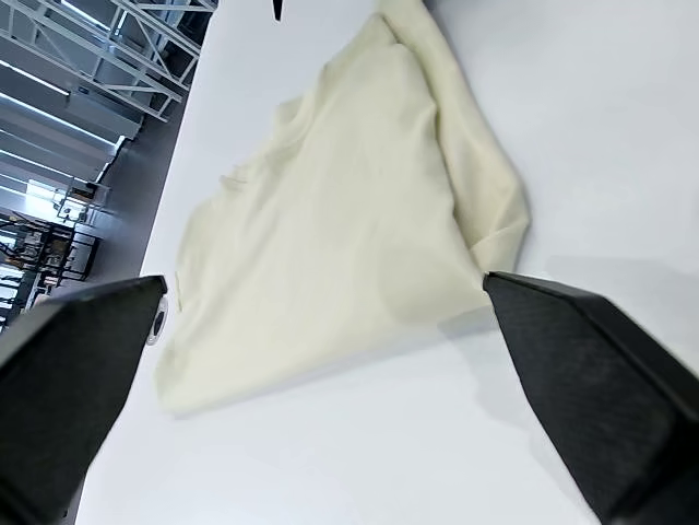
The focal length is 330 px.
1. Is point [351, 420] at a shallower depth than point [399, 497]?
nope
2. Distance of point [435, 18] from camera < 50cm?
yep
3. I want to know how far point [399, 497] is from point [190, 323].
approx 31.1cm
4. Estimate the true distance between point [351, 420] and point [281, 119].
The distance is about 30.3cm.
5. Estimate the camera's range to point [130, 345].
8.2cm.
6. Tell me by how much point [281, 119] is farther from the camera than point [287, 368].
About 12.0cm further away.
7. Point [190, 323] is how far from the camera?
Estimated at 37.5cm.
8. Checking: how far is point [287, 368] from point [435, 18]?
It comes to 25.0cm.
